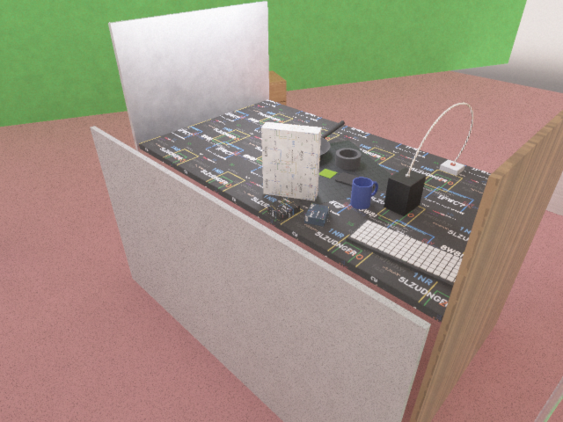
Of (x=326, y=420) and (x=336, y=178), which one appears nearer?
(x=326, y=420)

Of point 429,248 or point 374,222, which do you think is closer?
point 429,248

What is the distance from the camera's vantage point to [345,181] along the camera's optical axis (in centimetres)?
157.5

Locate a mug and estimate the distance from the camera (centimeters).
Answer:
(362, 193), 139.5 centimeters

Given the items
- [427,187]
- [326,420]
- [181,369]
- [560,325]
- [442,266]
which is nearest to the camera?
[442,266]

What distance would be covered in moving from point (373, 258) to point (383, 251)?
1.44 inches

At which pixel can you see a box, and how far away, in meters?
(317, 214), 1.354 meters

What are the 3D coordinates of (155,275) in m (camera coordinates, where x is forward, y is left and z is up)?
(1.909, 0.590, -0.302)

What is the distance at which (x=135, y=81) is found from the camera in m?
1.76

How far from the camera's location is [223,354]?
1704mm

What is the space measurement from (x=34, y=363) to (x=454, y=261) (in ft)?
5.73

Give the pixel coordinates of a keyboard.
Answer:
[407,251]

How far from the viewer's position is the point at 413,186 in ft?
4.42

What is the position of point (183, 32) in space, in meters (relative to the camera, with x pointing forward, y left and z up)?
(1.832, 0.440, 0.799)

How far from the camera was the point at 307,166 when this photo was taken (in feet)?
4.61

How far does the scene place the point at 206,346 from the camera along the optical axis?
5.961 ft

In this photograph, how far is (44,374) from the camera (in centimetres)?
171.7

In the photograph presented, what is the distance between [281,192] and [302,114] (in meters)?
0.83

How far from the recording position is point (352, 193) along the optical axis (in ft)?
4.68

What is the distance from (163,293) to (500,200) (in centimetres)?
153.7
